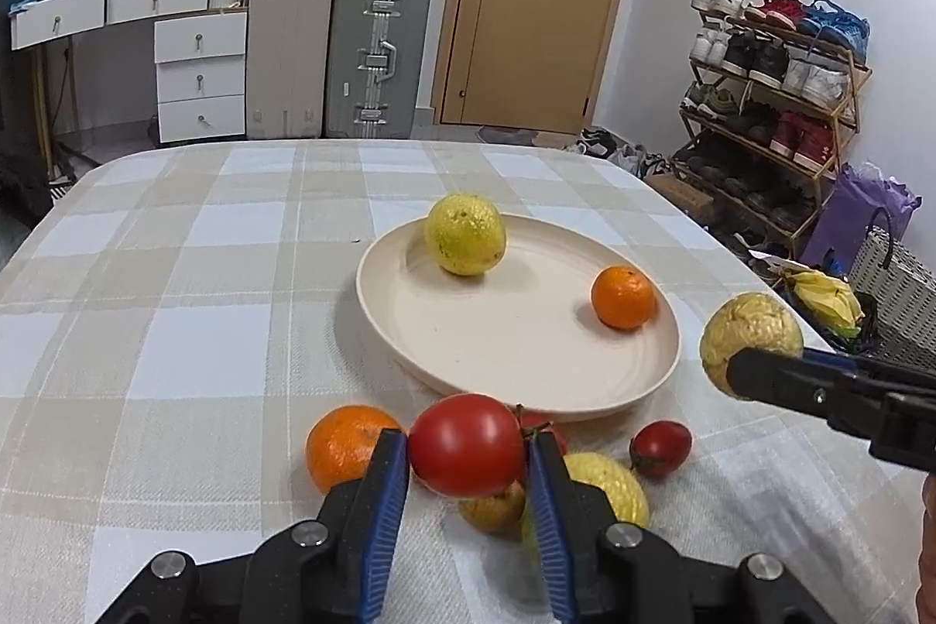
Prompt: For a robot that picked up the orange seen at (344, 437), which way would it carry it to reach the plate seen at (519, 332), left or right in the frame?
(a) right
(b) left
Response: (a) right

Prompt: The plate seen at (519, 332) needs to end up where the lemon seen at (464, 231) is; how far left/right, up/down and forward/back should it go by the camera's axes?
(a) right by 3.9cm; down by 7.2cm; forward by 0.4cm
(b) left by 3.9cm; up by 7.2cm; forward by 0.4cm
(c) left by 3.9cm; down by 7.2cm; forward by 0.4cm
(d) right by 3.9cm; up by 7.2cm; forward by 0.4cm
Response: (b) left by 3.9cm; up by 7.2cm; forward by 0.4cm

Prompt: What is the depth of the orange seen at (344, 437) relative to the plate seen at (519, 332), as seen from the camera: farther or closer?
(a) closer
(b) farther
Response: (a) closer

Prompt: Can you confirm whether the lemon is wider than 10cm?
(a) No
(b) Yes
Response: (a) No

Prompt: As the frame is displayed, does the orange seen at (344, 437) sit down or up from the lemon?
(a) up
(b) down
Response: (b) down

